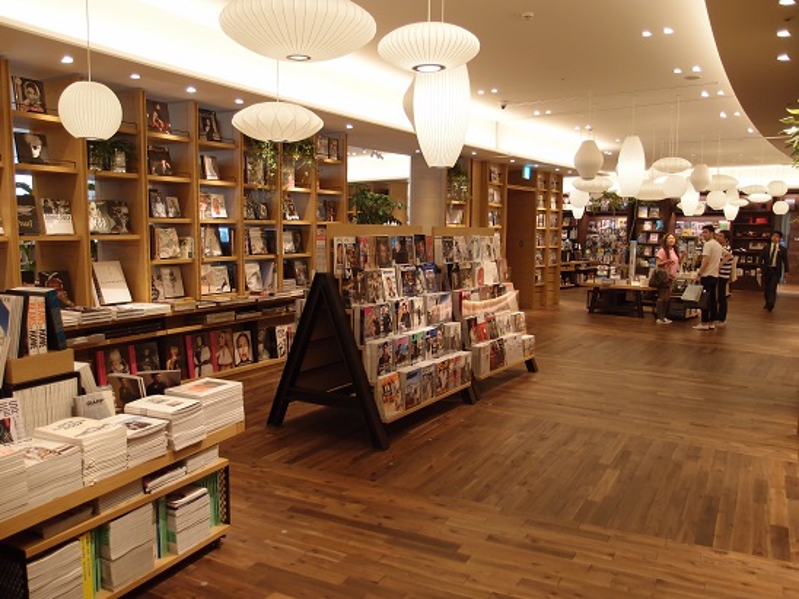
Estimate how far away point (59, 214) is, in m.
6.329
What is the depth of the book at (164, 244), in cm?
665.0
